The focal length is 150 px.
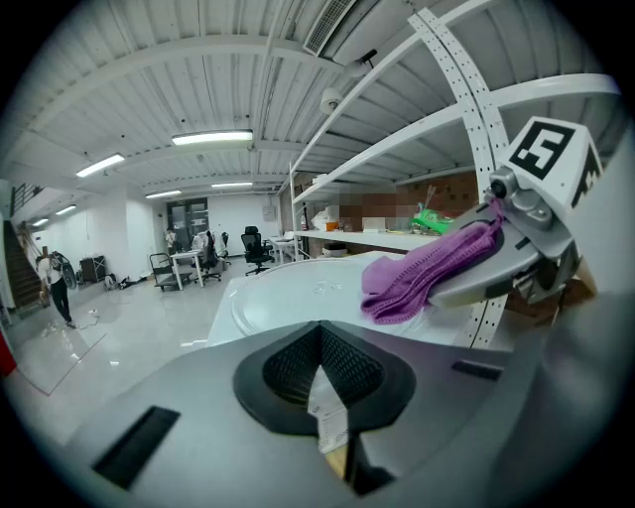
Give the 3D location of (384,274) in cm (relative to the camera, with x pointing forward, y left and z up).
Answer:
(13.5, -6.3, -2.3)

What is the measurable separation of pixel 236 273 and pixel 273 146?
3136 millimetres

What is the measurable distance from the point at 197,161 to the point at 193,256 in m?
2.263

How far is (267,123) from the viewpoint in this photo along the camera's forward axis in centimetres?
200.7

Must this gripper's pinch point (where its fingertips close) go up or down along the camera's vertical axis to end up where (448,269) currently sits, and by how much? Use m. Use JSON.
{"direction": "up", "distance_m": 0.038}

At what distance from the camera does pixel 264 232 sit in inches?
212.34

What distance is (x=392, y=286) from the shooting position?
11.9 cm

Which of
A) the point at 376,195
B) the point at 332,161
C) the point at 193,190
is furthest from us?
the point at 193,190

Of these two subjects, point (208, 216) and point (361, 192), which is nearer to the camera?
point (361, 192)

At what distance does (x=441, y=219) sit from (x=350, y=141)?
113.0 centimetres

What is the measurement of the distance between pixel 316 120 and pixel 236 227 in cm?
438.3

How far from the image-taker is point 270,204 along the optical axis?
16.762 ft

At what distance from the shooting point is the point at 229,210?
15.862ft

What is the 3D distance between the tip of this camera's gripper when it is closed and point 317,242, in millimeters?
2332

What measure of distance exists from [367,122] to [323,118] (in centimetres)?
170.0

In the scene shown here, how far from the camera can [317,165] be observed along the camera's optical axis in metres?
1.741

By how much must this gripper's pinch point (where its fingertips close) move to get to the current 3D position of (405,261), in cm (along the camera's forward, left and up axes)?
(1.2, -6.9, 4.3)

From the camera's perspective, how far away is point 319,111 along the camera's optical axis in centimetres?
184.3

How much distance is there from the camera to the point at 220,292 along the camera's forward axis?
2539 mm

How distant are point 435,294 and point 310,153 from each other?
65.39 inches

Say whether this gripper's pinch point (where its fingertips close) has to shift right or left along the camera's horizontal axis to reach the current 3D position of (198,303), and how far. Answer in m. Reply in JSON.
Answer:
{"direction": "left", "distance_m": 2.034}

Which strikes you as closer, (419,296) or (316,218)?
(419,296)

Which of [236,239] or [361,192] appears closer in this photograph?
[361,192]

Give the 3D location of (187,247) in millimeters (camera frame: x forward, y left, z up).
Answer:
(2754, 2958, 50)

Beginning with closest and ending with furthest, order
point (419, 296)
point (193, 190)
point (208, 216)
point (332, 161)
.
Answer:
1. point (419, 296)
2. point (332, 161)
3. point (193, 190)
4. point (208, 216)

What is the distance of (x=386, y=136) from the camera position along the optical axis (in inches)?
42.01

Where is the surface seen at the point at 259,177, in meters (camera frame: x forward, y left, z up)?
(4.259, 1.834, 2.286)
